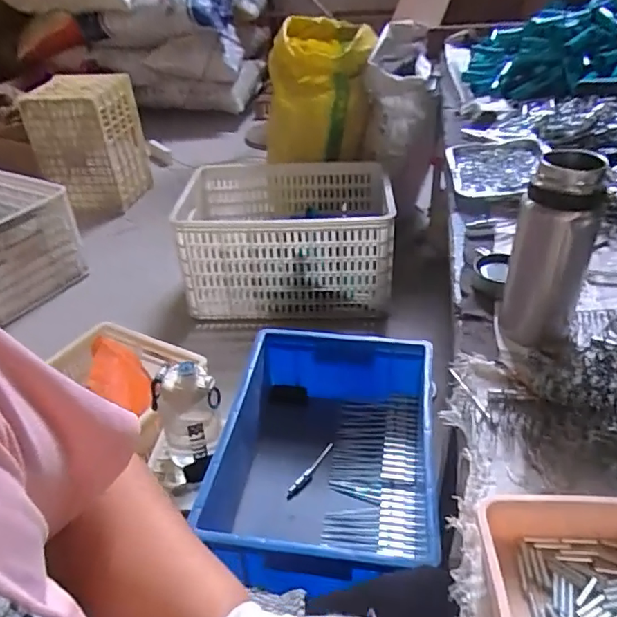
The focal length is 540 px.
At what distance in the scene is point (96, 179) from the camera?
238.0cm

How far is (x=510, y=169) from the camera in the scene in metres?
1.047

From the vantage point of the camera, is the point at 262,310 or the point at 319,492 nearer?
the point at 319,492

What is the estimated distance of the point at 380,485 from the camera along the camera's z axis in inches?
33.21

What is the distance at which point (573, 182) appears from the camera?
52.3 cm

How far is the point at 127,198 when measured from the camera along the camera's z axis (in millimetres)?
2481

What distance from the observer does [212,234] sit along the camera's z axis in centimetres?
154.7

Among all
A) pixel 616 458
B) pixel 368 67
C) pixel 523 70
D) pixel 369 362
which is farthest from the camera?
pixel 368 67

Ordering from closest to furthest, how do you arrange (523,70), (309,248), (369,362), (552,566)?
(552,566) < (369,362) < (523,70) < (309,248)

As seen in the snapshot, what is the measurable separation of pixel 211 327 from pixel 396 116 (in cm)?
97.5

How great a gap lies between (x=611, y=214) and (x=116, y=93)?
6.847 ft

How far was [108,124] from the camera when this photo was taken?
7.442 feet

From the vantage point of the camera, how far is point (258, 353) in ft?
3.047

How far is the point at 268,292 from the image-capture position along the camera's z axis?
1657 millimetres

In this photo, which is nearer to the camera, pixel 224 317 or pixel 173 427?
pixel 173 427

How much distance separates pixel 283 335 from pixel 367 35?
4.231 feet

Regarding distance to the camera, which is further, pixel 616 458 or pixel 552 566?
pixel 616 458

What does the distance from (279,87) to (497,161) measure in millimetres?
1036

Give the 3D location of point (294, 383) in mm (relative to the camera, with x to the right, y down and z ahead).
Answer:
(-26, 138, 998)

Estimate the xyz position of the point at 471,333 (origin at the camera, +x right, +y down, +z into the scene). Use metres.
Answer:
(0.198, 0.030, 0.660)

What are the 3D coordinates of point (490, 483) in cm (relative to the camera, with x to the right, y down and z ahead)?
(16.2, 15.5, 48.2)

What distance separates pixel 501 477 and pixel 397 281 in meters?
1.438

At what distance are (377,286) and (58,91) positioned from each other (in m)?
1.613
